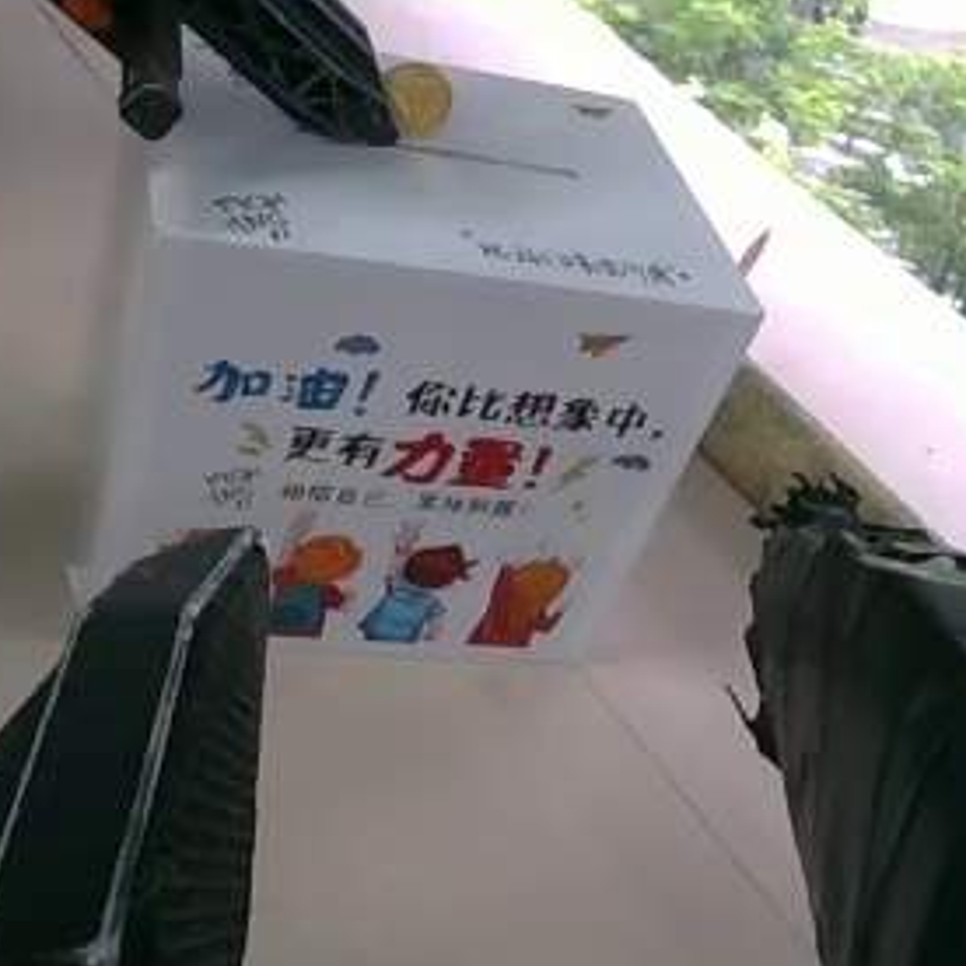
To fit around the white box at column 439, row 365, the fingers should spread 170mm.
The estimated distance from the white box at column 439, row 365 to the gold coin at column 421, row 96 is 88mm.
